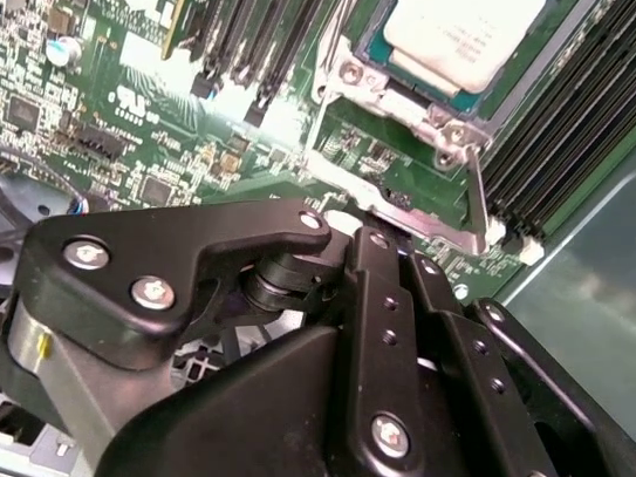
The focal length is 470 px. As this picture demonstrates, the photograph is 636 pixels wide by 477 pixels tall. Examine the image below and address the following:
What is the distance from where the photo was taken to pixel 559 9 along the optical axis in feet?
0.508

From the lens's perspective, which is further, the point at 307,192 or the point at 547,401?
the point at 307,192

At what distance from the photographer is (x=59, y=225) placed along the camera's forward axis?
0.245ft

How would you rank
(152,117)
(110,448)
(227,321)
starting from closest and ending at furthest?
(110,448), (227,321), (152,117)

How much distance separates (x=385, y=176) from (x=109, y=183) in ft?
0.393

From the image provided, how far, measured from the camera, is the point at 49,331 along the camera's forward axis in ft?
0.232

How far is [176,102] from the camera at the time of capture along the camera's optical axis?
184 mm

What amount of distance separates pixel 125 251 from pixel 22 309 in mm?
17

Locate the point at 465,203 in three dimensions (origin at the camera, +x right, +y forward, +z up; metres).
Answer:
(0.064, 0.198, 0.015)

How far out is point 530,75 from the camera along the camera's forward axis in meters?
0.167

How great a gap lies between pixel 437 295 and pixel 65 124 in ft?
0.535

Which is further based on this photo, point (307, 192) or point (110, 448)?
point (307, 192)

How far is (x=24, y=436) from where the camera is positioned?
187 mm

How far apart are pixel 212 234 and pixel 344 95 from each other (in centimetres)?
10.2

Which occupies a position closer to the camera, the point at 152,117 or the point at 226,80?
the point at 226,80

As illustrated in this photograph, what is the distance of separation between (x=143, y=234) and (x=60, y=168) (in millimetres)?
148

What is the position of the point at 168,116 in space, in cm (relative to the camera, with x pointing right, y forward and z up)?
(-6.0, 18.8, 4.9)

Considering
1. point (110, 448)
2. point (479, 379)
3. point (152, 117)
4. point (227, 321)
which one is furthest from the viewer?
point (152, 117)

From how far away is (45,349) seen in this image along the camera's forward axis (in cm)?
7.2

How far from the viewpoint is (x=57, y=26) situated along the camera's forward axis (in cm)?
16.8

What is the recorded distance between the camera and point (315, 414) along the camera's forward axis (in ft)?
0.226

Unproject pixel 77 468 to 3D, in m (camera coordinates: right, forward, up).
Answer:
(-0.095, 0.186, -0.091)
